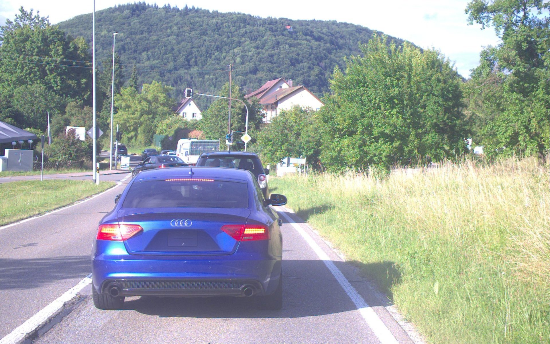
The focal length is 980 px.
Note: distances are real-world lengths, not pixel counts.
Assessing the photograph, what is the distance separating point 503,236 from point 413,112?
28188 millimetres

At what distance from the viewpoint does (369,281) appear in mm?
11964

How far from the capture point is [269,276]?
8635 millimetres

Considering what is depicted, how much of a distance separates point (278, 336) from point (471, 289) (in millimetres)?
2323

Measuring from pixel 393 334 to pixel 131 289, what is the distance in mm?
2302

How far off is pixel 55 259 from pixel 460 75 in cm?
4405

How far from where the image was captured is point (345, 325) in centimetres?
888

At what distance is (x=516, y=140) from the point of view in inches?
1489

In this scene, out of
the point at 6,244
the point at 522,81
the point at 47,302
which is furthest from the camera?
the point at 522,81

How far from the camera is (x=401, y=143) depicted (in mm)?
41092

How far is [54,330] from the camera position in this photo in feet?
28.2

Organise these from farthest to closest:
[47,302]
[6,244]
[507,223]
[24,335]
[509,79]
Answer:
[509,79], [6,244], [507,223], [47,302], [24,335]

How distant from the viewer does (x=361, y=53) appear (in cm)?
4363

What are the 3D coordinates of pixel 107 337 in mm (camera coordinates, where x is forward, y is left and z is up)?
(8328, 1406, -1423)

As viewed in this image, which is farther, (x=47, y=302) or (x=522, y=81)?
(x=522, y=81)

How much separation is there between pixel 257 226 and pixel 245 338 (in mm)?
983

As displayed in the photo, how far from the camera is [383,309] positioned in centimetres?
983

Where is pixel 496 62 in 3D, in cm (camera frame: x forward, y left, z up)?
(3625, -826, 387)

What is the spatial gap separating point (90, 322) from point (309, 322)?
2.01 metres

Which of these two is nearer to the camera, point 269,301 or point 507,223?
point 269,301

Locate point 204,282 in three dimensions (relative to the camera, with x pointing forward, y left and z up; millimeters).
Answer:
(8442, 586, -972)

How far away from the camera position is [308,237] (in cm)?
1819
